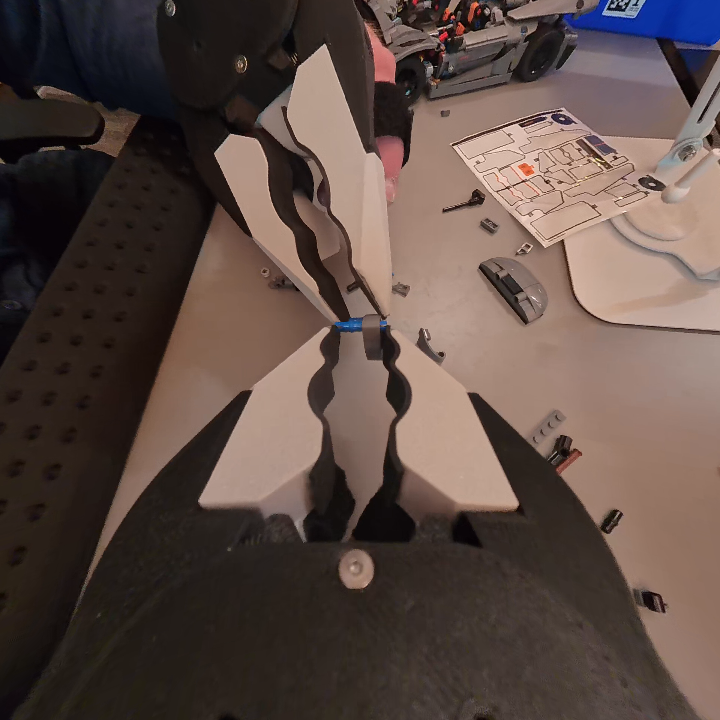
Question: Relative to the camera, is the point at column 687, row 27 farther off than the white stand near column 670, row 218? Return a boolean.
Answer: True

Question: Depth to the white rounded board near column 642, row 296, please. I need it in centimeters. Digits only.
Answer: 24.9

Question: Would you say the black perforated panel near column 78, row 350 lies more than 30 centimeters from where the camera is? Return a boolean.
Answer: False

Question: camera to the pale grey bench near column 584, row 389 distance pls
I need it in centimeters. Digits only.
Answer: 22.3

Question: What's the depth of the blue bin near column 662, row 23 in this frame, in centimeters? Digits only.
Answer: 38.4

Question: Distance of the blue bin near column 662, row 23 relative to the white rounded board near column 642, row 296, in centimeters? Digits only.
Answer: 42.6

